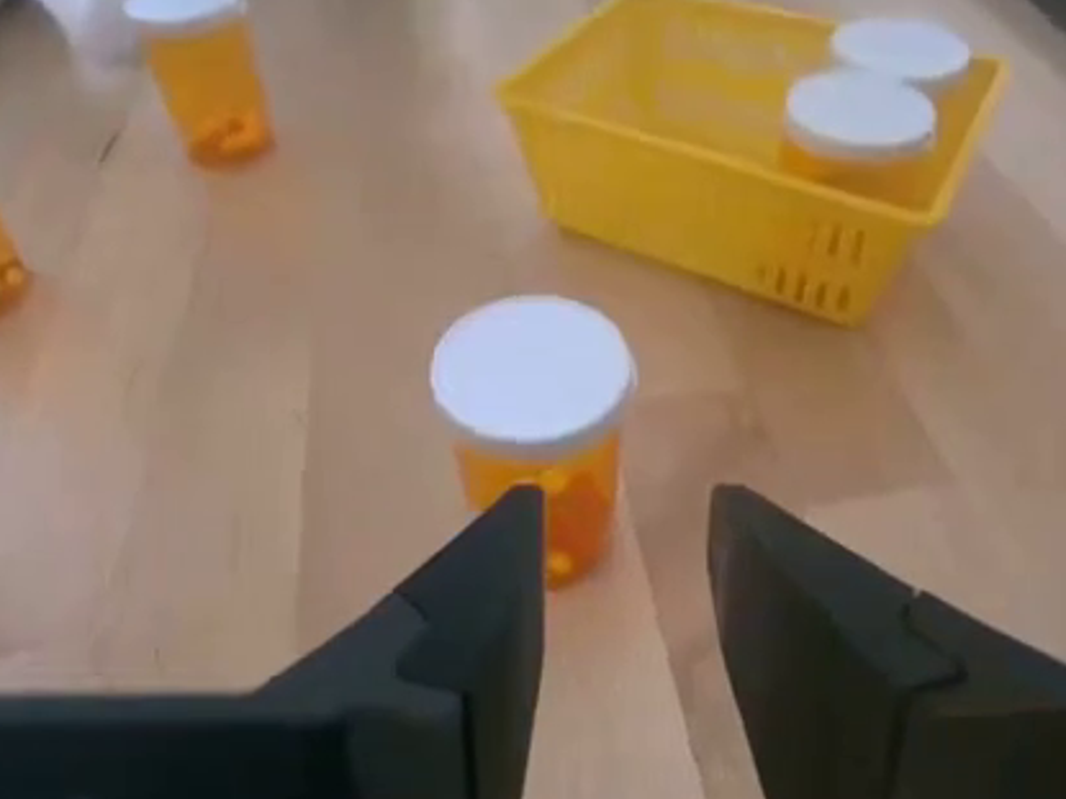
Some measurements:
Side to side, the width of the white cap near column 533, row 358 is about 0.043 m.
